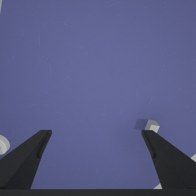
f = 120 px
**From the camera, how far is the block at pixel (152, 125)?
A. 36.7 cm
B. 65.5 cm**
A

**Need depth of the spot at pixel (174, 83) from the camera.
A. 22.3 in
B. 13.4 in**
B

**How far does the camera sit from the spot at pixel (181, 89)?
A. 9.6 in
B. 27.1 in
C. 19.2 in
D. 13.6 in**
D

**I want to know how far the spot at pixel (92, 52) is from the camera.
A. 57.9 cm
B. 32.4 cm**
B

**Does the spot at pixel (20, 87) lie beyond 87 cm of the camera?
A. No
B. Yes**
A

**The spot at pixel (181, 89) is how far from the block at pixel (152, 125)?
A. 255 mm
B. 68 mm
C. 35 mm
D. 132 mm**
D

